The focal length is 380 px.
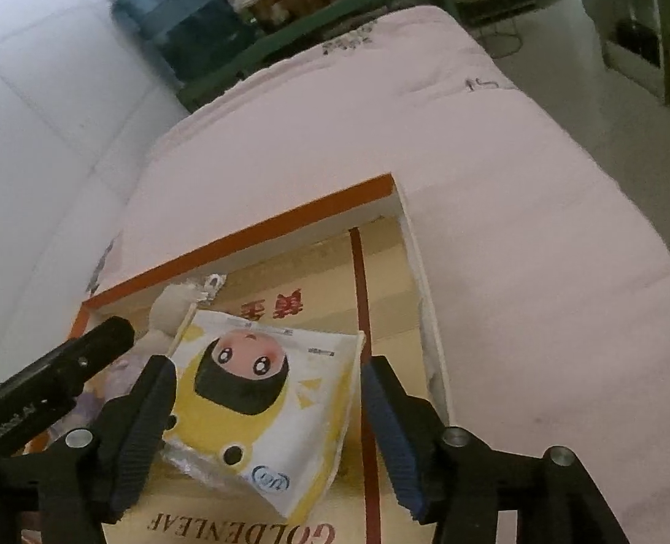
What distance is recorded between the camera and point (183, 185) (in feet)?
1.44

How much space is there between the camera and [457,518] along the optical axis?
5.7 cm

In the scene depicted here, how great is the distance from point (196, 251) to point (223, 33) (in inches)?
35.90

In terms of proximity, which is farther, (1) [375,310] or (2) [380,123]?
(2) [380,123]

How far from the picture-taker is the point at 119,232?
451 millimetres

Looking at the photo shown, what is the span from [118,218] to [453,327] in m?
0.56

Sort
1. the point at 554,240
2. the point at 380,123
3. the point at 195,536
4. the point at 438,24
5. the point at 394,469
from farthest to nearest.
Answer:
the point at 438,24, the point at 380,123, the point at 554,240, the point at 195,536, the point at 394,469

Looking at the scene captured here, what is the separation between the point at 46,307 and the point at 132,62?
69.7cm

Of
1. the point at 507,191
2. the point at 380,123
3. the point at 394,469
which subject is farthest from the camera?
the point at 380,123

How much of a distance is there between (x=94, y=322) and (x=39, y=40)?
587mm

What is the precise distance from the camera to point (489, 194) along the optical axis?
0.727 ft

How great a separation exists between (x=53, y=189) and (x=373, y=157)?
450 mm

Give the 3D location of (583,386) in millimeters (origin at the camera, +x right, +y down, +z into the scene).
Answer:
(110, 49, 134)

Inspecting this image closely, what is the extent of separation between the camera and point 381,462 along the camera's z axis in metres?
0.15

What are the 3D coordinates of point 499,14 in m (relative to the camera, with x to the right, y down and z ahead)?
(0.936, -1.325, 1.530)

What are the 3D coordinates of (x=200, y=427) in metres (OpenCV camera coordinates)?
(-0.057, 0.069, 0.149)

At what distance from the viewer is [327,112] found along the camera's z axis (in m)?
0.38

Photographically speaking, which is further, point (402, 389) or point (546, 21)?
point (546, 21)

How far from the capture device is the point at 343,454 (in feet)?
0.51

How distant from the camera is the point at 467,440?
0.08 m

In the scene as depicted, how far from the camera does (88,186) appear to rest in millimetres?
497

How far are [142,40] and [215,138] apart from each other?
68.2 centimetres

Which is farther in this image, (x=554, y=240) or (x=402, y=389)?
(x=554, y=240)
